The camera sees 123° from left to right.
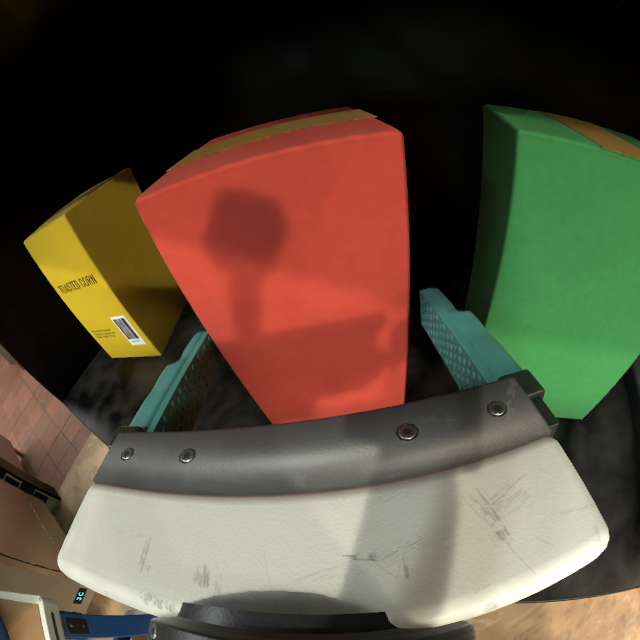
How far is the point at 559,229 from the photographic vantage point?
0.093 meters

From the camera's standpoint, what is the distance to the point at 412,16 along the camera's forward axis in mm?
153

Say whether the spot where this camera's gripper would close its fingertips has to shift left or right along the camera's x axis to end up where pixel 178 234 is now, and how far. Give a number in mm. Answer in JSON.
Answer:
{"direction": "left", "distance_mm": 51}

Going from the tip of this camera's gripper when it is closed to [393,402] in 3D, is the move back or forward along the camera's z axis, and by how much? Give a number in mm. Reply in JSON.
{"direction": "forward", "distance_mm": 47}

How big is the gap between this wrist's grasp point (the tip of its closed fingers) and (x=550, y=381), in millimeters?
163

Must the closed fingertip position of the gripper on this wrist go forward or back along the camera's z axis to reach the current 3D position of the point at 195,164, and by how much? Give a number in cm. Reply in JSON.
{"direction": "back", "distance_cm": 4.8}

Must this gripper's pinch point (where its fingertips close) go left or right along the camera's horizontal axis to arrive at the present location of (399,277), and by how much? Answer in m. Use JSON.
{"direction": "right", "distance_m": 0.037}

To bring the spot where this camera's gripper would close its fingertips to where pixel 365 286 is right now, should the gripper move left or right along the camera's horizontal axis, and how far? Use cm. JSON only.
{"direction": "right", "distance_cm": 2.2}

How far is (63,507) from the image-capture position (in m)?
0.966

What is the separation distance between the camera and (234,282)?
12.0 centimetres

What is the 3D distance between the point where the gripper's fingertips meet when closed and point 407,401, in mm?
122

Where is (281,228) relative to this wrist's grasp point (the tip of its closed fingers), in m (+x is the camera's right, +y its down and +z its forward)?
(-0.011, -0.037, -0.048)

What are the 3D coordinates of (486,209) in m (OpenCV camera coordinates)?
(0.104, -0.069, 0.157)

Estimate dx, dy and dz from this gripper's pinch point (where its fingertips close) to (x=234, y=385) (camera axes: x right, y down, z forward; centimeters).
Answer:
(-8.0, 5.9, 12.1)

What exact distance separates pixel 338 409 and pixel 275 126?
18.3 cm

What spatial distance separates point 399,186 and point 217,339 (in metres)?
0.109

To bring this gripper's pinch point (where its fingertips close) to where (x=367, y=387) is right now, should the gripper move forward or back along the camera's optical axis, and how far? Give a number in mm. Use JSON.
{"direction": "forward", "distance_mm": 30}

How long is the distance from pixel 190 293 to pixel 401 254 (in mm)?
91

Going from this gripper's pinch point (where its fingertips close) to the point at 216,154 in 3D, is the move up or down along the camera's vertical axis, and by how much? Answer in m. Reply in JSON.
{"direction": "up", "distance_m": 0.075}

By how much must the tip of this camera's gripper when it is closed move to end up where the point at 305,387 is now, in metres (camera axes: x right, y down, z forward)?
(-0.006, 0.037, 0.025)
